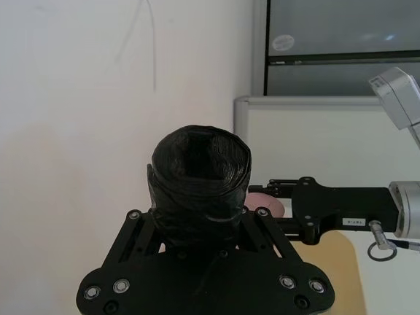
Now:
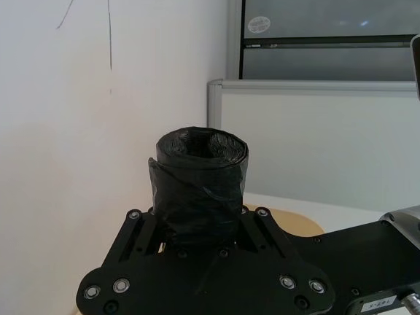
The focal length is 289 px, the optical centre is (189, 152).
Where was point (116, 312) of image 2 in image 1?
on the gripper
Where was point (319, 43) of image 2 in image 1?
[342, 59]
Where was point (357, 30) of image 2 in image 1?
[382, 46]
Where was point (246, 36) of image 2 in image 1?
[270, 54]
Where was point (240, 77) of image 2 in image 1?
[265, 93]
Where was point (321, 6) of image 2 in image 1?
[345, 23]
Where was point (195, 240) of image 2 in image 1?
moved
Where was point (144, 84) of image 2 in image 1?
[180, 104]
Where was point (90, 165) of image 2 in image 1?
[137, 176]
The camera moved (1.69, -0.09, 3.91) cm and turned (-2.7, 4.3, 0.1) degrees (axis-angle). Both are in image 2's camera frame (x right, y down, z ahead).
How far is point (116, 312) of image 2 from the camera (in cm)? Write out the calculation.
In image 1: it moves with the camera, so can't triangulate
Depth ≈ 10.1 cm
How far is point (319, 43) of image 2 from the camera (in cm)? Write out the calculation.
In image 1: (342, 59)
Lens distortion: small
With the camera's turn undone = (342, 59) rotated by (2.7, -4.3, -0.1) degrees = (317, 47)
Disparity in y = 47 - 43 = 4 px, too small to triangulate
Depth ≈ 101.9 cm
